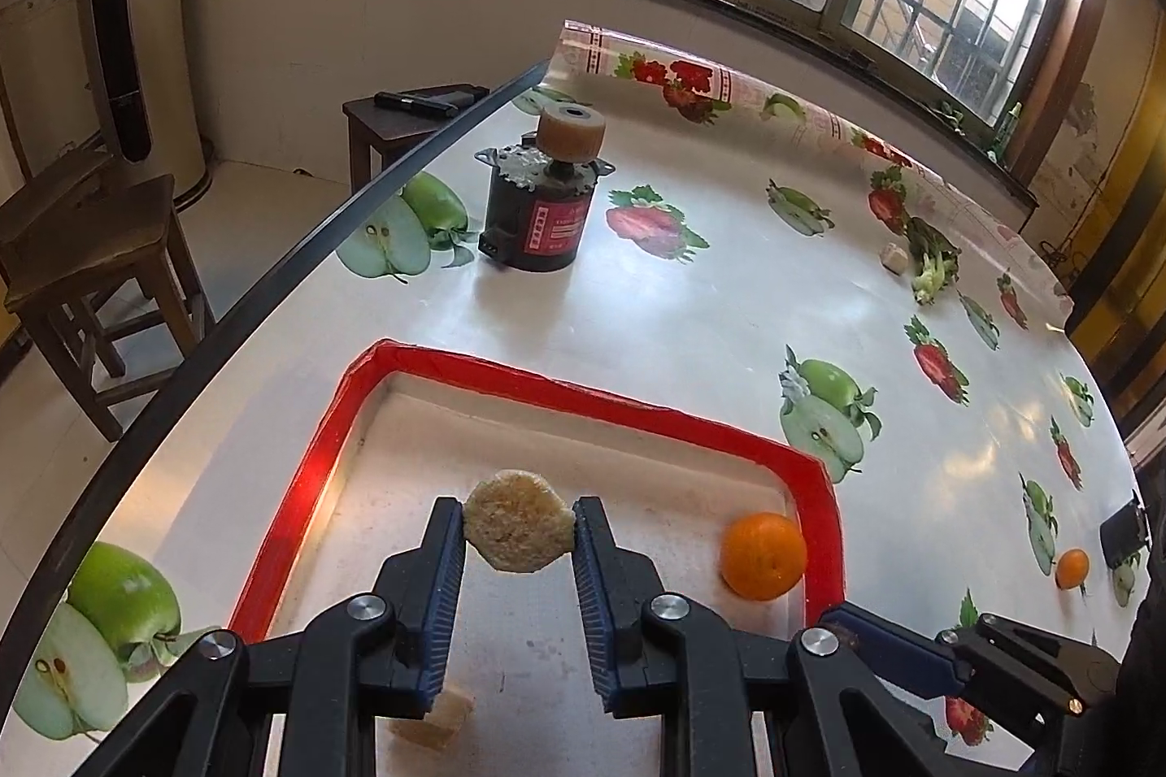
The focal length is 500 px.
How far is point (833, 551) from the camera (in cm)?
16.8
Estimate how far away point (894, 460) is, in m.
0.236
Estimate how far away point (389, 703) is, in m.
0.066
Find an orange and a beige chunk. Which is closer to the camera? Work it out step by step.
Orange: at (764, 552), depth: about 16.2 cm
Beige chunk: at (520, 523), depth: about 11.3 cm
Comparison: 11.3 < 16.2
Closer to the camera: beige chunk
